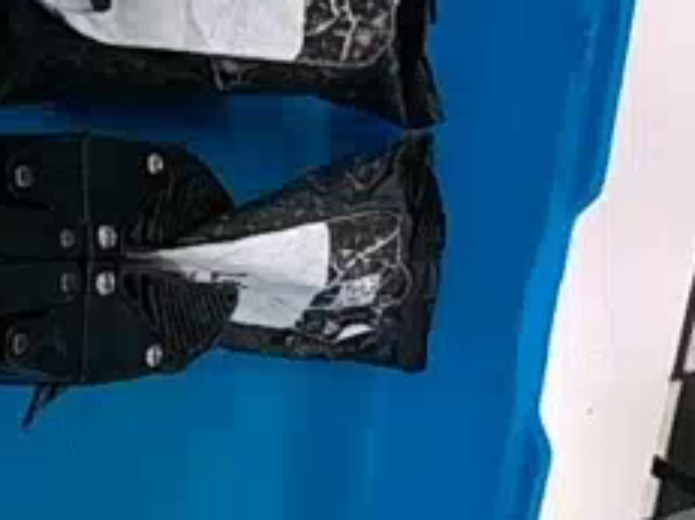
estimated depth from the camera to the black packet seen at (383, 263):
20.2 centimetres
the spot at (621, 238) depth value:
31.6 centimetres
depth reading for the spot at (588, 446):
34.1 centimetres
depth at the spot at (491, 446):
22.1 centimetres
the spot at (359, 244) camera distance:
19.6 centimetres
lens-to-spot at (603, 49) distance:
18.9 centimetres
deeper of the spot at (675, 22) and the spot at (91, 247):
the spot at (675, 22)
